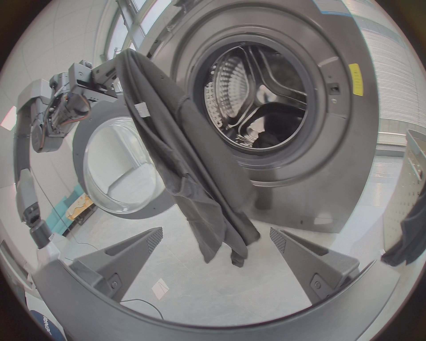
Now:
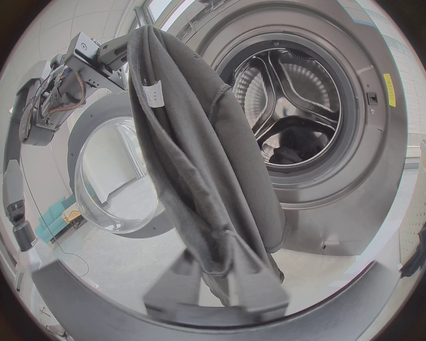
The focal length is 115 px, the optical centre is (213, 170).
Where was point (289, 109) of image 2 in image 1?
[270, 95]
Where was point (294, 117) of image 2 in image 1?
[274, 103]
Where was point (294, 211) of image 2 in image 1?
[268, 188]
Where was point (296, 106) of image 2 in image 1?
[275, 93]
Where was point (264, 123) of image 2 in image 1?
[247, 109]
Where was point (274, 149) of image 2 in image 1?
[258, 133]
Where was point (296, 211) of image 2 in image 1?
[270, 188]
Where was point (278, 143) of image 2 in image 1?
[263, 127]
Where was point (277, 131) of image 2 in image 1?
[259, 116]
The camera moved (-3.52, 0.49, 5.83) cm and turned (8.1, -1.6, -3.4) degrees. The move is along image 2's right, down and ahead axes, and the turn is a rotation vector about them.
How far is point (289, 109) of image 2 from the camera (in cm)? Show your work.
Match in image 1: (270, 95)
Lens distortion: too large to triangulate
Estimated depth ≈ 36.2 cm
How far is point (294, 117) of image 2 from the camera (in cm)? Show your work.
Match in image 1: (274, 103)
Lens distortion: too large to triangulate
Estimated depth ≈ 36.7 cm
